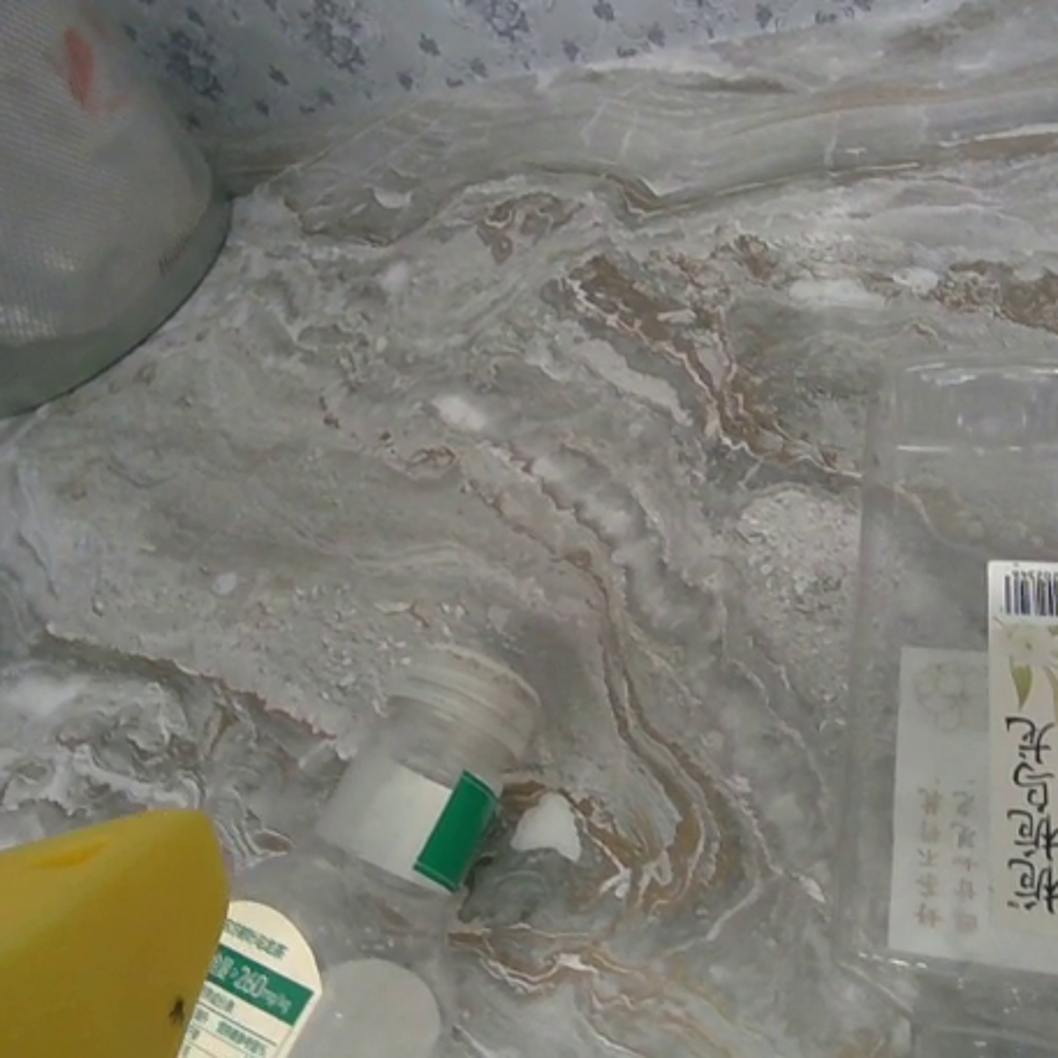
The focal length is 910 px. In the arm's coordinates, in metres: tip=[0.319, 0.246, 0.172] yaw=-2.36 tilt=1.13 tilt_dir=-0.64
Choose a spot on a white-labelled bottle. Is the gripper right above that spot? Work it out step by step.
White-labelled bottle: at (1019, 735)
Where the gripper would land: (863, 1042)
Offset right in the picture ≈ 0.046 m
Offset up in the picture ≈ 0.048 m
Picture right, in the arm's axes = (cos(yaw), sin(yaw)) = (cos(-2.36), sin(-2.36)) = (-0.710, -0.704)
Picture up, in the arm's axes = (-sin(yaw), cos(yaw)) = (0.704, -0.710)
Move = offset right · picture right + offset up · picture up = 0.046 · (-0.710, -0.704) + 0.048 · (0.704, -0.710) = (0.001, -0.066) m
New position = tip + move = (0.319, 0.246) + (0.001, -0.066) = (0.320, 0.180) m
Distance to move = √(0.001² + (-0.066)²) = 0.066 m
Lined up (within 0.02 m)? 0.066 ≥ 0.02, so no
